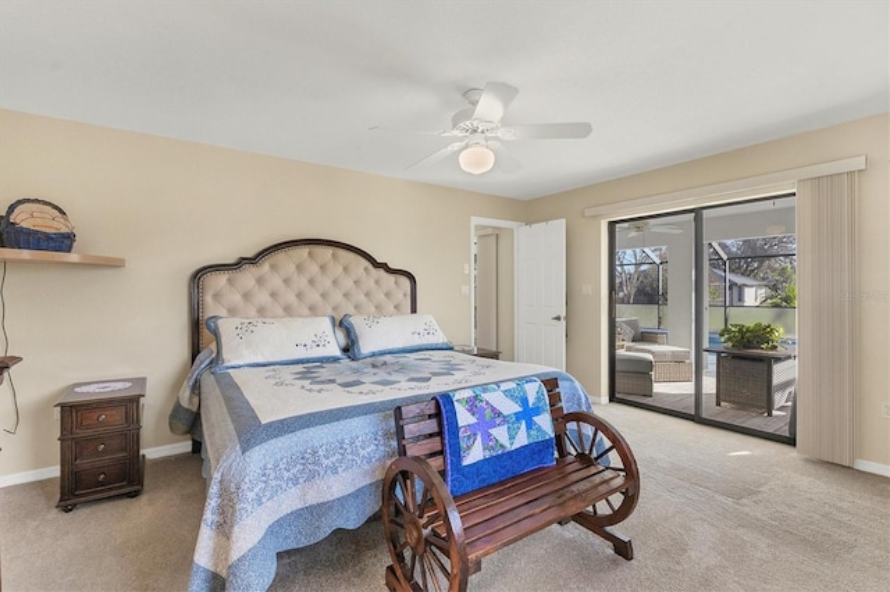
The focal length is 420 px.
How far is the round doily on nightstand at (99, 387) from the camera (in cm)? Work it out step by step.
Endpoints: (73, 389), (132, 384)
Real span: about 38.3 cm
Apparent span = sqrt((132 - 73)^2 + (389 - 384)^2) = 59 px
Distance from the camera = focal length * real span / apparent span = 420 * 38.3 / 59 = 272.6 cm
